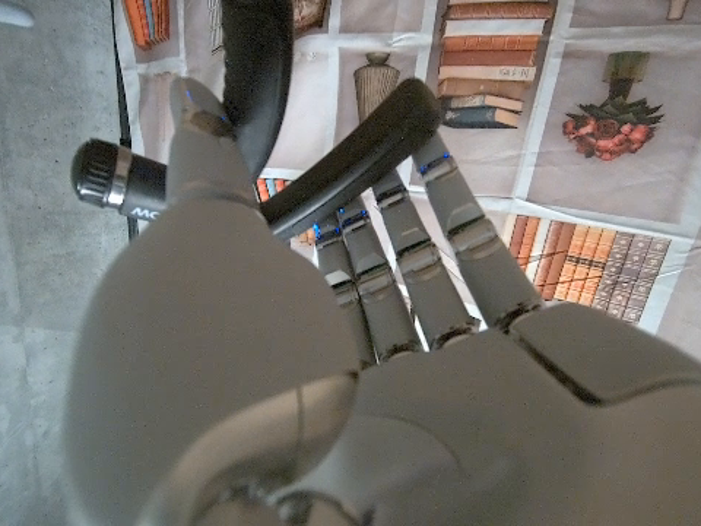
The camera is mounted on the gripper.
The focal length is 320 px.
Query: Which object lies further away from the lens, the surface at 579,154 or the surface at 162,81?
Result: The surface at 162,81
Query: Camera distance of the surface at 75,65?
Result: 78.4 cm
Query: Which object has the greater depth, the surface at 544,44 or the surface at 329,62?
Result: The surface at 329,62
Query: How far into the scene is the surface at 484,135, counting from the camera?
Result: 46.5 cm
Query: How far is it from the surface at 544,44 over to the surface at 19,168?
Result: 104.9 cm
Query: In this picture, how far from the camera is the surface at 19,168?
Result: 75.5 cm
